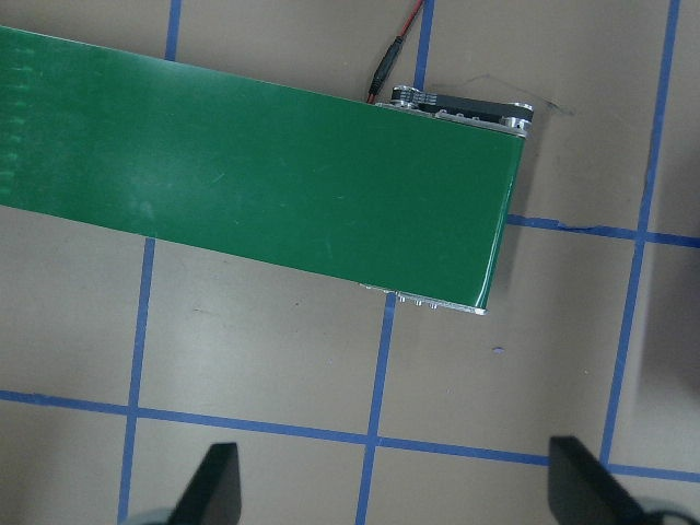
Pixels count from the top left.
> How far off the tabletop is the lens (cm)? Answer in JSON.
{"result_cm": 50.2}
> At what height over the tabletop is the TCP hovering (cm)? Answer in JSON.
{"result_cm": 34.7}
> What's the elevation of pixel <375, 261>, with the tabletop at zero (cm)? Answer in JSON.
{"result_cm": 7.2}
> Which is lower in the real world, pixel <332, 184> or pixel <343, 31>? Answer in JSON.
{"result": "pixel <343, 31>"}
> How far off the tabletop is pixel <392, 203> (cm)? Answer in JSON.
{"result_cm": 7.1}
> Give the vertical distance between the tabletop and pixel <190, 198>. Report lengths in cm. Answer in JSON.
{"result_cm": 7.0}
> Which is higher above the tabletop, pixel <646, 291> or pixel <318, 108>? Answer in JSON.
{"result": "pixel <318, 108>"}
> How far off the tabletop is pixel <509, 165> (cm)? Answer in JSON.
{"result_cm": 7.2}
